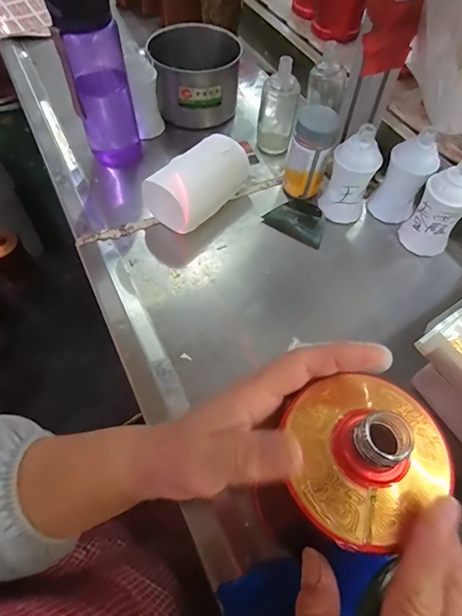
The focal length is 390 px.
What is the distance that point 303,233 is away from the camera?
1.647 ft

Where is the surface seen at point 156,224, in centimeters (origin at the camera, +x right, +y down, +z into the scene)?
(-9.8, -11.0, 50.8)

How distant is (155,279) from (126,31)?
596 millimetres

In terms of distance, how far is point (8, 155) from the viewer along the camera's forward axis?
1.387 m

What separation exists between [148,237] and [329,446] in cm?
38.9

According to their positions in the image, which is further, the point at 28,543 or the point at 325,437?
the point at 28,543

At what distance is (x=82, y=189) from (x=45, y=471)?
464 millimetres

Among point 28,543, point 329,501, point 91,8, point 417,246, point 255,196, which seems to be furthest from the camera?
point 255,196

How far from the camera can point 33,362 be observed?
118.9 cm

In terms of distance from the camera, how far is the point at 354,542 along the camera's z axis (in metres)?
0.180

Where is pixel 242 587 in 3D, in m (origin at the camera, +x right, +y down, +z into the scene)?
(0.009, 0.209, 0.290)

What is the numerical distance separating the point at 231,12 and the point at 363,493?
0.781 m

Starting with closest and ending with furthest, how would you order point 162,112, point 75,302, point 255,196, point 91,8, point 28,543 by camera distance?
point 28,543
point 91,8
point 255,196
point 162,112
point 75,302

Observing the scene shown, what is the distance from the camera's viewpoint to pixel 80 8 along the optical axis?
405 mm

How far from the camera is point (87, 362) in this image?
1207mm

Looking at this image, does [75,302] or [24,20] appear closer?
[24,20]

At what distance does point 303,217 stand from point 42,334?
98.6 cm

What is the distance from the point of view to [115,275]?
0.454 m

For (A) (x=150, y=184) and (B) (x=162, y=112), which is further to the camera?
(B) (x=162, y=112)

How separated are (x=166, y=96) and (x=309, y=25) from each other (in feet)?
1.218

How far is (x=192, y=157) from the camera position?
1.611 ft

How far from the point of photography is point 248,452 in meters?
0.184

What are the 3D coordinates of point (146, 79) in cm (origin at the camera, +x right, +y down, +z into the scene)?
(-11.4, -30.6, 51.9)
